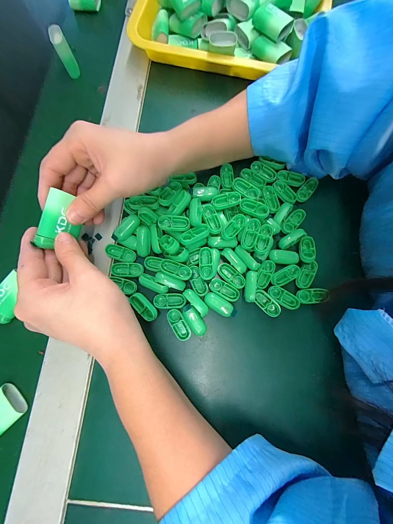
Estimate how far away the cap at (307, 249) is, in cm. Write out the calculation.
Edges: (306, 235), (308, 263)
Actual size ≈ 3.2 cm
Apparent size = √((308 − 306)² + (263 − 235)²) = 28 px
Focal length ≈ 210 px
Distance = focal length × actual size / apparent size = 210 × 3.2 / 28 = 24.0 cm
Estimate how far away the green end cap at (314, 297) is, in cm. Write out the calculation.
Edges: (295, 295), (328, 295)
Actual size ≈ 3.4 cm
Apparent size = 328 − 295 = 33 px
Distance = focal length × actual size / apparent size = 210 × 3.4 / 33 = 21.6 cm
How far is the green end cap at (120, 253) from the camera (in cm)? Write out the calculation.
Edges: (105, 249), (136, 258)
Actual size ≈ 3.6 cm
Apparent size = √((136 − 105)² + (258 − 249)²) = 32 px
Distance = focal length × actual size / apparent size = 210 × 3.6 / 32 = 23.6 cm
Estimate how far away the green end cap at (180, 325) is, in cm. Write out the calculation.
Edges: (170, 309), (186, 340)
Actual size ≈ 3.6 cm
Apparent size = √((186 − 170)² + (340 − 309)²) = 35 px
Distance = focal length × actual size / apparent size = 210 × 3.6 / 35 = 21.6 cm
